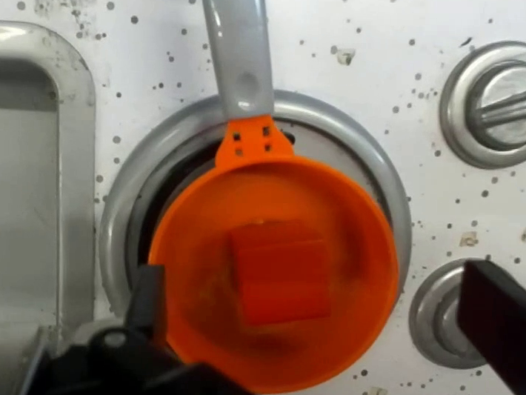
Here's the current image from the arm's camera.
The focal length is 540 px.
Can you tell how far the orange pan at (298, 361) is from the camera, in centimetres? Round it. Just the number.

21

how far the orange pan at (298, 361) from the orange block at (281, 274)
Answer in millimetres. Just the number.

39

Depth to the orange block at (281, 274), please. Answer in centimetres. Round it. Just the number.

19

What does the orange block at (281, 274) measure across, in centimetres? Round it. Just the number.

3

